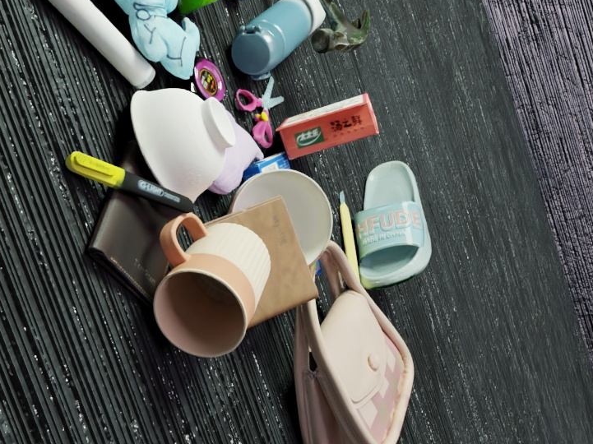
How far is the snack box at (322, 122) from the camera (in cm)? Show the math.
Edge pixels: (282, 142), (374, 113)
Physical span: about 11.9 cm
Span in the image = sqrt((374 - 282)^2 + (142 - 113)^2) = 96 px
Focal length: about 750 px
Depth = focal length * physical span / span in the image = 750 * 11.9 / 96 = 93.0 cm
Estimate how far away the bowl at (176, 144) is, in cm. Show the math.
Edge pixels: (188, 90), (188, 198)
Physical span: about 10.1 cm
Span in the image = 198 - 90 = 108 px
Depth = focal length * physical span / span in the image = 750 * 10.1 / 108 = 70.1 cm
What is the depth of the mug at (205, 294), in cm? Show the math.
Edge pixels: (195, 215), (196, 356)
Physical span: about 12.7 cm
Span in the image = sqrt((196 - 195)^2 + (356 - 215)^2) = 141 px
Depth = focal length * physical span / span in the image = 750 * 12.7 / 141 = 67.6 cm
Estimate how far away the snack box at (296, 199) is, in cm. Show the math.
Edge pixels: (247, 170), (330, 234)
Physical span: about 12.4 cm
Span in the image = sqrt((330 - 247)^2 + (234 - 170)^2) = 105 px
Depth = focal length * physical span / span in the image = 750 * 12.4 / 105 = 88.6 cm
